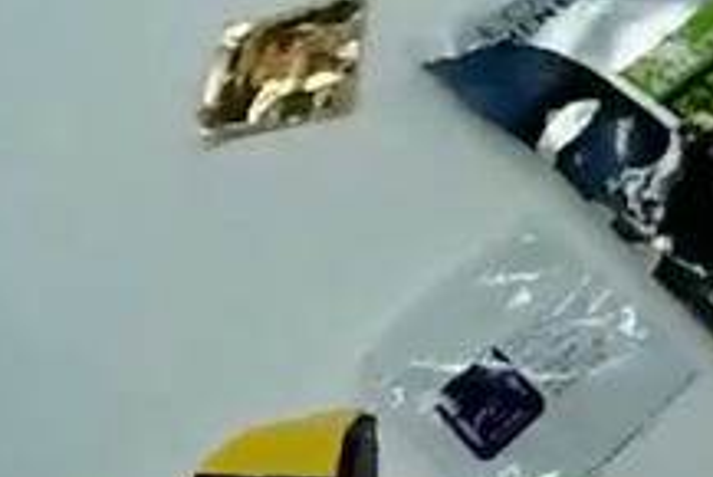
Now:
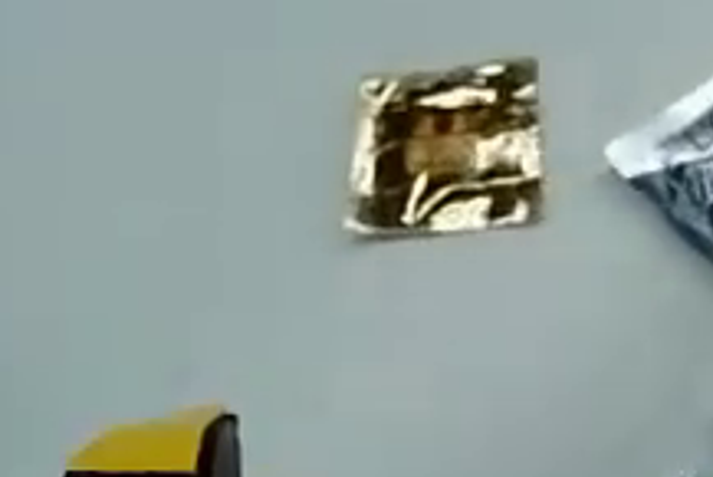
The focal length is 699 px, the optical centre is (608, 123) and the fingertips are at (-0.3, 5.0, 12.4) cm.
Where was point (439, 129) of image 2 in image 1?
[281, 49]
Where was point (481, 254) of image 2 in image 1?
[303, 144]
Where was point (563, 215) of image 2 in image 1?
[373, 103]
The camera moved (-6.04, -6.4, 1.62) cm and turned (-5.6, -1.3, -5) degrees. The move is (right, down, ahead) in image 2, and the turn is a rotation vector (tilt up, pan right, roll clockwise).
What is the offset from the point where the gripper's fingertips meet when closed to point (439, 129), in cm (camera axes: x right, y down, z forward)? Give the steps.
In image 1: (281, 49)
Lens distortion: large, but it mostly cancels out here
With the camera's turn undone = (281, 49) rotated by (5.6, 1.3, 5) degrees = (305, -48)
Parallax in y = -48 - 129 = -177 px
Pixels from centre = -48 - 123 = -171 px
Depth = (focal length * move down - pixels from centre * move ahead) / parallax = (699 * (-6.4) - (-171) * 1.62) / (-177) = (-4473.6 - (-277.02)) / (-177) = -4196.58 / (-177) = 23.7 cm
Right of the camera ≈ -5.9 cm
Down from the camera ≈ 0.2 cm
Offset = (right, down, depth) - fingertips = (-5.9, 0.2, 23.7) - (-0.3, 5.0, 12.4) = (-5.6, -4.8, 11.3) cm
Between the fingers? no
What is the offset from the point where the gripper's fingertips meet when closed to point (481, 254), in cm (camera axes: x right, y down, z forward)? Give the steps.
In image 1: (303, 144)
Lens distortion: large, but it mostly cancels out here
With the camera's turn undone = (303, 144) rotated by (5.6, 1.3, 5) degrees = (323, 50)
Parallax in y = 50 - 254 = -204 px
Pixels from centre = 50 - 123 = -73 px
Depth = (focal length * move down - pixels from centre * move ahead) / parallax = (699 * (-6.4) - (-73) * 1.62) / (-204) = (-4473.6 - (-118.26)) / (-204) = -4355.34 / (-204) = 21.3 cm
Right of the camera ≈ -4.0 cm
Down from the camera ≈ 4.1 cm
Offset = (right, down, depth) - fingertips = (-4.0, 4.1, 21.3) - (-0.3, 5.0, 12.4) = (-3.7, -0.9, 8.9) cm
Between the fingers? no
